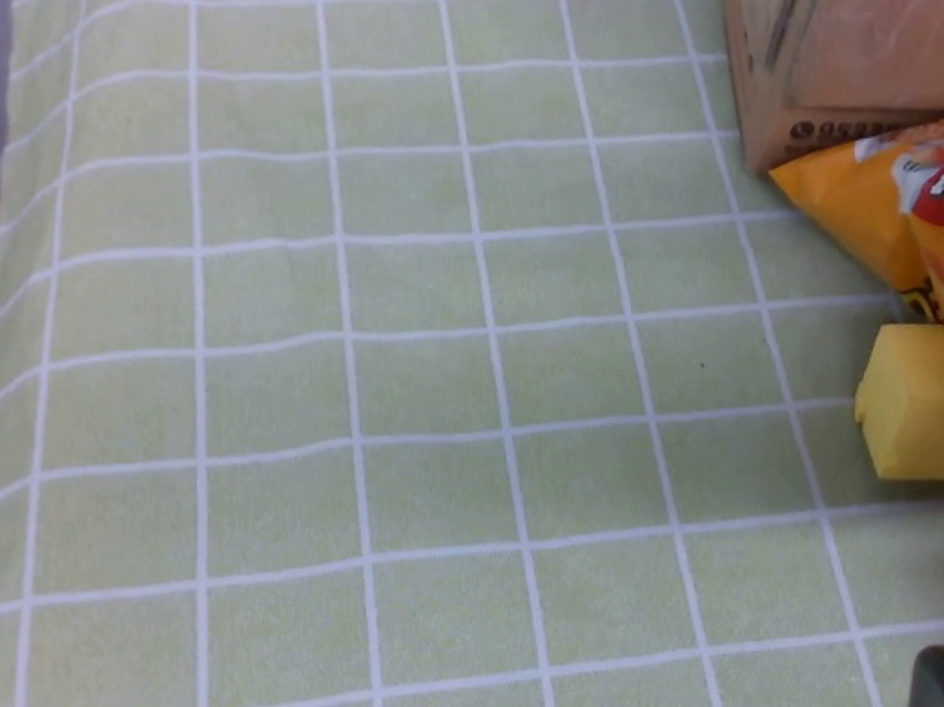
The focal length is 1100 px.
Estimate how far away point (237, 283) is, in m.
0.382
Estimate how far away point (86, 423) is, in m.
0.353
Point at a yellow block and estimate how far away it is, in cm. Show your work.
Location: (917, 407)
Edge pixels: (885, 325), (936, 480)
Apparent span = sqrt((936 - 885)^2 + (480 - 325)^2) = 163 px
Actual span: about 5.3 cm
Distance from the camera = focal length * actual span / apparent span = 1100 * 5.3 / 163 = 35.8 cm
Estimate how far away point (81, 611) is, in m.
0.325
